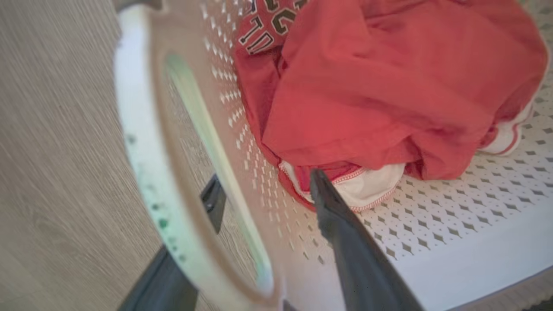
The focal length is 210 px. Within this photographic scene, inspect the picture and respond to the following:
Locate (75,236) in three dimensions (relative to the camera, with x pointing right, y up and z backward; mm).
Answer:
(-230, -102, -233)

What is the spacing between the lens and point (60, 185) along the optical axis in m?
0.213

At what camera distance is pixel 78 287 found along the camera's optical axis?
0.834ft

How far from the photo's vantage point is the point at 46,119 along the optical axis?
0.639 feet

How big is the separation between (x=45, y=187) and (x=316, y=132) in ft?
0.936

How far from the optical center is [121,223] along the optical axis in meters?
0.233

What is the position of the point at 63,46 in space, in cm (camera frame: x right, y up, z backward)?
(-19.6, 9.4, -18.5)

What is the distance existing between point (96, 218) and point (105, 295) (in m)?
0.121

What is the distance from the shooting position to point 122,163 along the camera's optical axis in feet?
0.701

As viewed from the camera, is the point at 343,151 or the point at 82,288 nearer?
the point at 343,151

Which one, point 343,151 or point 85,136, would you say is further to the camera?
point 85,136

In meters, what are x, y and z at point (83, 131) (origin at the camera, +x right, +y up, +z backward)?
(-0.188, 0.017, -0.201)

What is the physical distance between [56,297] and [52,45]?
1.025ft

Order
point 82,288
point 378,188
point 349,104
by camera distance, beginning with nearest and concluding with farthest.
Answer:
point 349,104 → point 378,188 → point 82,288

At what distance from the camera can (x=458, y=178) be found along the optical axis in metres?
0.177

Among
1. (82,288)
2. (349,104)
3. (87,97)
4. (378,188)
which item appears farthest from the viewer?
(82,288)

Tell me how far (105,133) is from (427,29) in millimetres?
285

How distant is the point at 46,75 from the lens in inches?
7.43

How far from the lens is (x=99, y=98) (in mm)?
197

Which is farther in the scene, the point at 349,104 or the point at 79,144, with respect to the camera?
the point at 79,144

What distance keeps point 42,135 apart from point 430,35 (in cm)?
34.5

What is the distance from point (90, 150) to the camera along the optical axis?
20.7cm

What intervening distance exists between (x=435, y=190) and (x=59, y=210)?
376 mm
